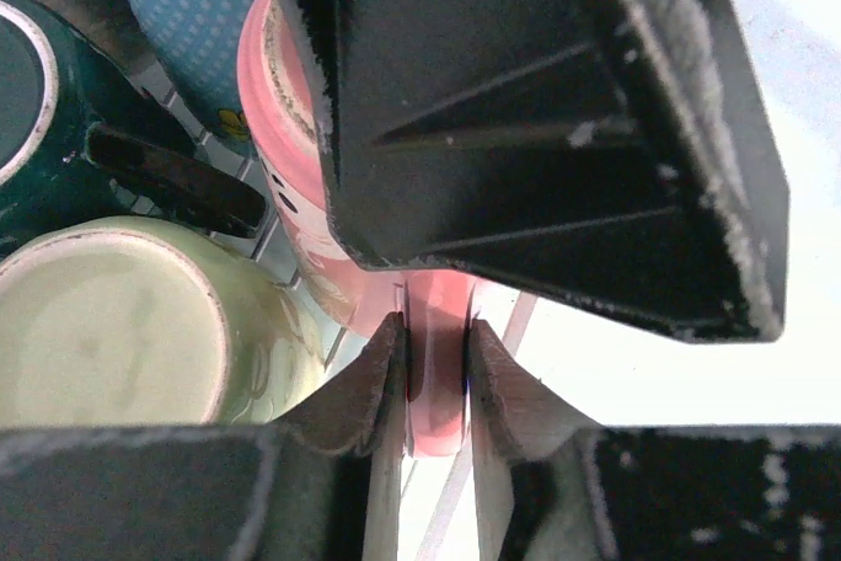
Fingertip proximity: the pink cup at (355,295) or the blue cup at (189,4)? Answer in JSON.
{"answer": "pink cup"}
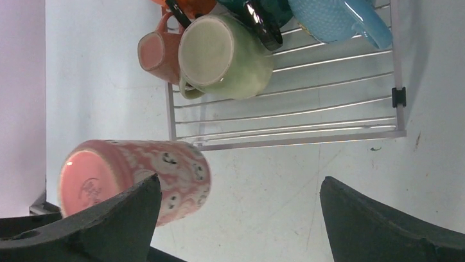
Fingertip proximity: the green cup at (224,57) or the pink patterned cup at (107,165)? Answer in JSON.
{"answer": "pink patterned cup"}
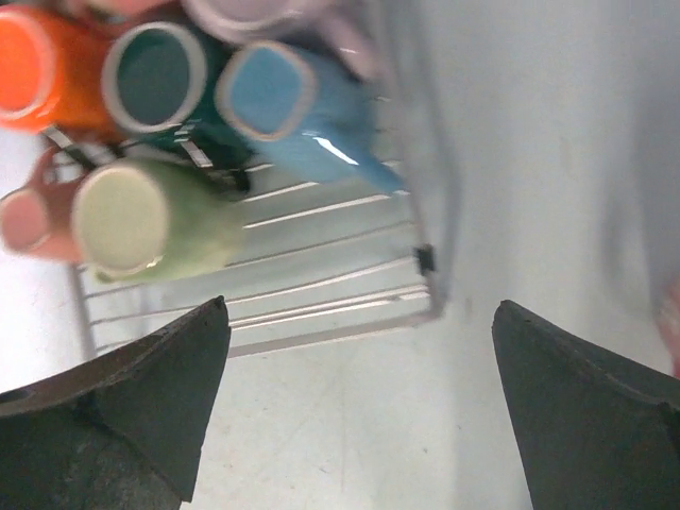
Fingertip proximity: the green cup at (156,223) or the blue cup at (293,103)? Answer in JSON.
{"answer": "blue cup"}
